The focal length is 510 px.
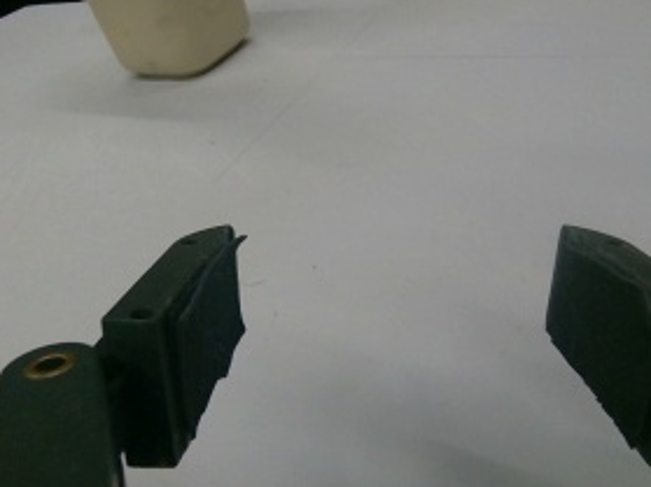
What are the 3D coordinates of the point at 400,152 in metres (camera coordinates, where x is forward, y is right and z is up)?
(0.229, 0.034, 0.041)

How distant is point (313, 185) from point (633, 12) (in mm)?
220

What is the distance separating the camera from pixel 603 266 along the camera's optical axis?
0.081m

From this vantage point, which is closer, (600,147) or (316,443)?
(316,443)

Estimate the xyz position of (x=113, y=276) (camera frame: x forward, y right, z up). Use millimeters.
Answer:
(209, -85, -13)

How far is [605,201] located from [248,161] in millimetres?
159

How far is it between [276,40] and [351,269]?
9.89 inches

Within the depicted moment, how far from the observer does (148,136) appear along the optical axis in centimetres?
29.9

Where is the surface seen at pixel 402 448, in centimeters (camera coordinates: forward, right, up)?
(12.9, 2.0, -5.3)

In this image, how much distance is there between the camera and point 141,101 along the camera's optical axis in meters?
0.342

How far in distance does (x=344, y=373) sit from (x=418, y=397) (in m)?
0.023

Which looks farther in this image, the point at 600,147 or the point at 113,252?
the point at 113,252

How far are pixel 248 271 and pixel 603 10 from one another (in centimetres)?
26.5

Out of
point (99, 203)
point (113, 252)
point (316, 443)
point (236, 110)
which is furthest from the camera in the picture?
point (236, 110)

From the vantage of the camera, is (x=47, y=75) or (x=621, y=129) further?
(x=47, y=75)

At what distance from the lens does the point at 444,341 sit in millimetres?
150

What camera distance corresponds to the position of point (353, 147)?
0.240 metres

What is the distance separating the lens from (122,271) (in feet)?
0.691

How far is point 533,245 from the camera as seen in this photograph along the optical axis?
0.557 ft

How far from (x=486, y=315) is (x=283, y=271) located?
0.245 ft

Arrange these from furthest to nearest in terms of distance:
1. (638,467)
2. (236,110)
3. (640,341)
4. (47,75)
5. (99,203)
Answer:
(47,75), (236,110), (99,203), (638,467), (640,341)

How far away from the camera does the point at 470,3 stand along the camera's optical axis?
0.345 m

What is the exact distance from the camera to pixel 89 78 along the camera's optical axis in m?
0.399
